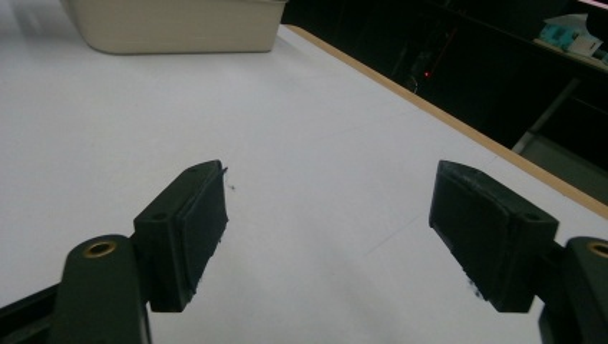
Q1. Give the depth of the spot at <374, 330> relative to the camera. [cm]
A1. Somewhere near 17.2 cm.

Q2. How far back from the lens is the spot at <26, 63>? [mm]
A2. Close to 289 mm.

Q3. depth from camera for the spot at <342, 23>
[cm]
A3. 145.1 cm, roughly.

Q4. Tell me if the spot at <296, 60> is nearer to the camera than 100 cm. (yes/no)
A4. yes

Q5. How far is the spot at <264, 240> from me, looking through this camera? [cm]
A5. 20.2 cm or so.

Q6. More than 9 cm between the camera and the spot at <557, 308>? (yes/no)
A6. no

